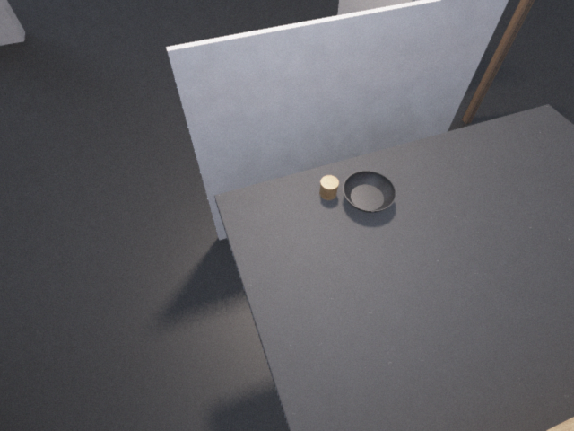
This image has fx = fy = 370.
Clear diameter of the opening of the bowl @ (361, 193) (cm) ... 13.7 cm
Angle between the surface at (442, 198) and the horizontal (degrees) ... 0°
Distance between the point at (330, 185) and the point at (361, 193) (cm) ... 10.0 cm
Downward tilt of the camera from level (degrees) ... 54°
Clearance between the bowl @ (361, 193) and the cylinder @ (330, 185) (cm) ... 1.3 cm
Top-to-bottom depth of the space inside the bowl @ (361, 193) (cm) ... 3.1 cm
